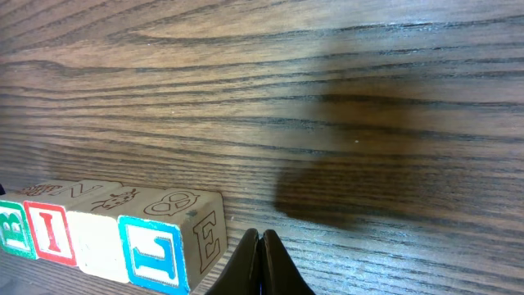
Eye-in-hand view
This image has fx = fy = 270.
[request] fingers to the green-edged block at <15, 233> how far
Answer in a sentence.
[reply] The gap from the gripper tips to the green-edged block at <15, 233> is around 126mm.
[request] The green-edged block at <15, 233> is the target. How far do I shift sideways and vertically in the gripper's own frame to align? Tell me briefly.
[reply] It's 121mm left and 22mm down.
